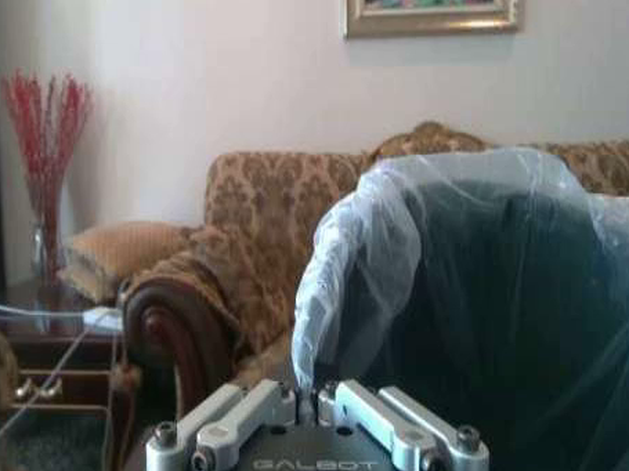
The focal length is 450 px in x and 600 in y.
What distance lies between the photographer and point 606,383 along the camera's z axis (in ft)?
0.826

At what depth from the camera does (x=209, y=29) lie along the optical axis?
7.212 ft

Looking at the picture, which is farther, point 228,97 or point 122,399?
point 228,97

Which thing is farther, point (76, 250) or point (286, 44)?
point (286, 44)

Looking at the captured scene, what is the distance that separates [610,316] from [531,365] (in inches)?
1.69

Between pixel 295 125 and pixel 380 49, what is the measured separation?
0.500 m

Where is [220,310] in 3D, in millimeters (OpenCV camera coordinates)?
(-303, 177, 1424)

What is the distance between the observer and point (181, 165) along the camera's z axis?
224.0 centimetres

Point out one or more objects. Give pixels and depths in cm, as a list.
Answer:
- trash bin [520,344]: 26.5 cm

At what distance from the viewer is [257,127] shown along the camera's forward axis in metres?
2.234

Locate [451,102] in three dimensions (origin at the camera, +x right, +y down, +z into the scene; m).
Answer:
(0.660, -0.488, 2.240)

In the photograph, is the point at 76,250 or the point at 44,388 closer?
the point at 44,388

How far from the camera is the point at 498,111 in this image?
224.3cm

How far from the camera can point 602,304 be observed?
25.0 cm

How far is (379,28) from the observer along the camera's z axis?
2202 millimetres

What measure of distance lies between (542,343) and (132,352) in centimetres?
135.6

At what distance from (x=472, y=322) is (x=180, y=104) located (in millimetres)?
2169

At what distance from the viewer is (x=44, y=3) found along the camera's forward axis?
217.9 cm
